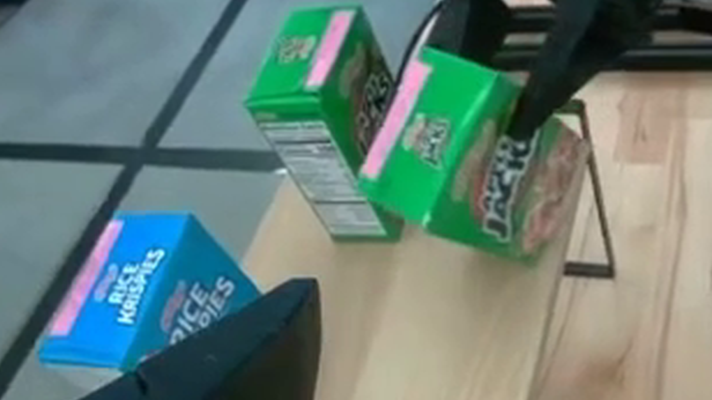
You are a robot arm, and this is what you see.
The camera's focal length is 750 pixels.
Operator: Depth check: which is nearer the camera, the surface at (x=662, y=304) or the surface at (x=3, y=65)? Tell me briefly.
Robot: The surface at (x=662, y=304) is closest.
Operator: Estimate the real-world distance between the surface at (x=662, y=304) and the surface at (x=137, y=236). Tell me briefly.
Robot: The distance is about 36.3 cm.
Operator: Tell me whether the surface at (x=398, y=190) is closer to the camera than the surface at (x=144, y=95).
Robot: yes
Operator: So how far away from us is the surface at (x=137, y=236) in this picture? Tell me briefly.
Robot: 33.5 cm or so.
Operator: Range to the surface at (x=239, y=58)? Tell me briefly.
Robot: I'd say 243.5 cm.
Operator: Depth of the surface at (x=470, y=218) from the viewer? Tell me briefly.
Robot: The depth is 33.5 cm.
